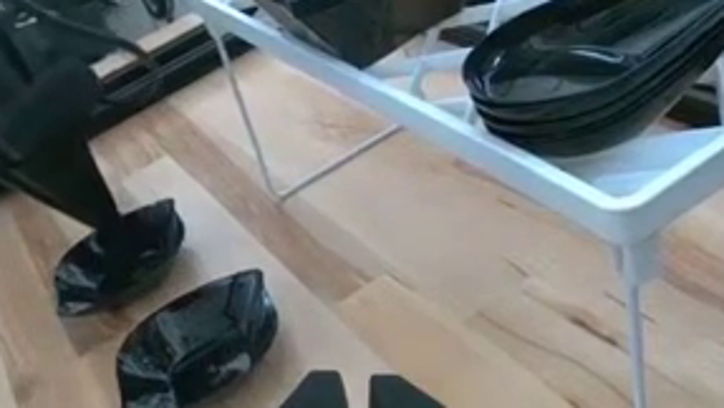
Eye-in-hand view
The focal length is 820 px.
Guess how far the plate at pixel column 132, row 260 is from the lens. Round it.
49cm
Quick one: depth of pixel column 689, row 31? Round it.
24cm
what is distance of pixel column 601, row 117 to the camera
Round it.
24cm
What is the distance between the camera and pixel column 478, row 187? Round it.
48cm
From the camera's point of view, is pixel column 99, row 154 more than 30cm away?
Yep
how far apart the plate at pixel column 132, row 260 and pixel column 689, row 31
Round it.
35cm
